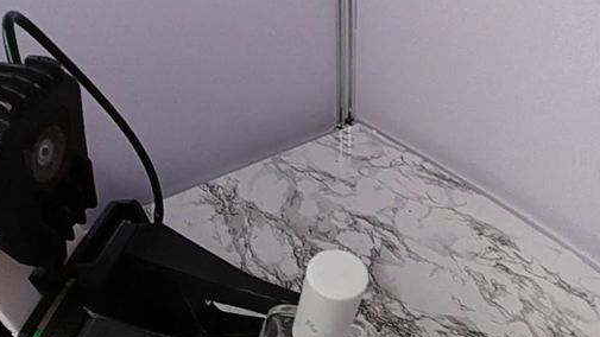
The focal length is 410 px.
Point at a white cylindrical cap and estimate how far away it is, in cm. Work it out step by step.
Location: (336, 274)
Edges: (301, 296), (356, 310)
Apparent span = √((356 - 301)² + (310 - 296)²) = 57 px
Actual span ≈ 1.4 cm
Depth = focal length × actual span / apparent span = 410 × 1.4 / 57 = 10.1 cm
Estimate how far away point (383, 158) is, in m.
0.725
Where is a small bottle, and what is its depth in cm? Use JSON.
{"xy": [316, 336], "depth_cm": 10.3}
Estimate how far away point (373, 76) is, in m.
0.797
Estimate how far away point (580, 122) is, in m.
0.445
